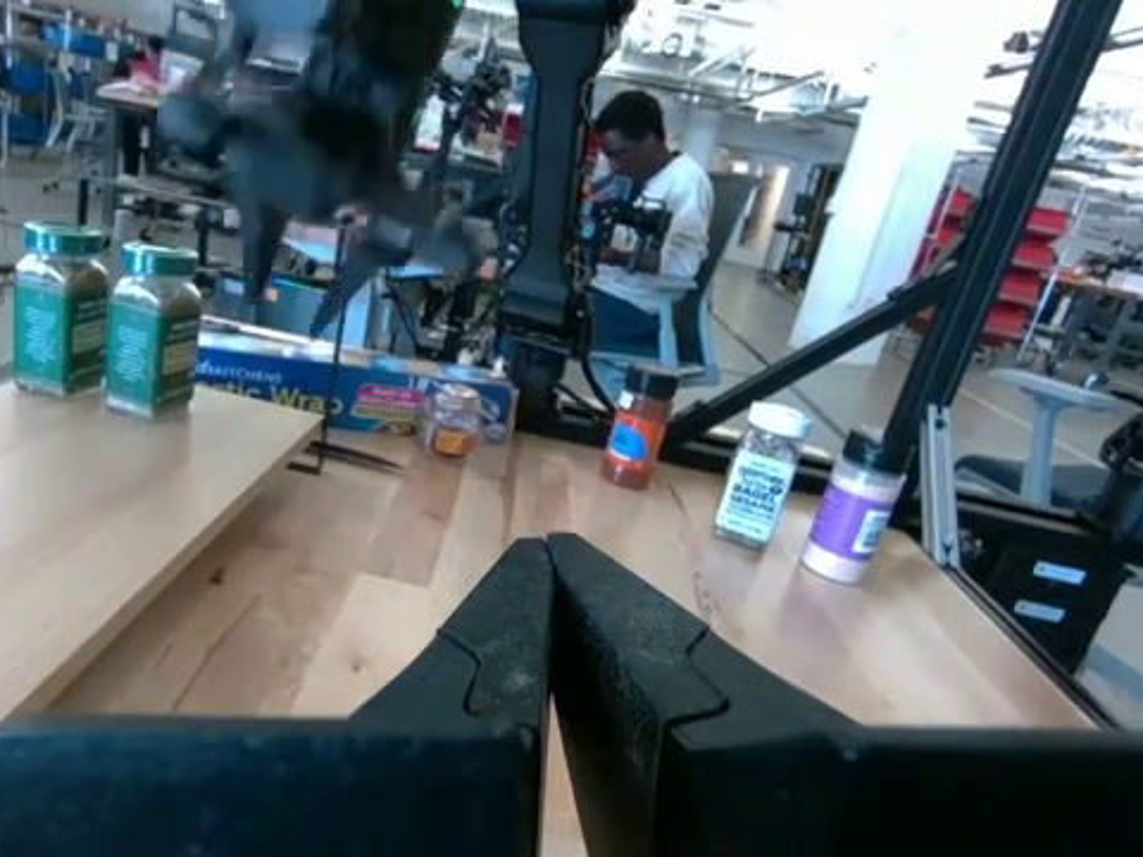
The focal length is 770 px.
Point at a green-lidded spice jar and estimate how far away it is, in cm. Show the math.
Position in the image: (63, 274)
Edges: (61, 224), (61, 396)
Span in pixels = 396 − 224 = 172 px
Actual span ≈ 10.7 cm
Distance = focal length × actual span / span in pixels = 770 × 10.7 / 172 = 47.9 cm
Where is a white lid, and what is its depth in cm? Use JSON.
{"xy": [782, 420], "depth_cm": 58.1}
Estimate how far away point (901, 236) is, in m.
3.641
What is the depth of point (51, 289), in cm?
46.9
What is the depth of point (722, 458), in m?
0.752
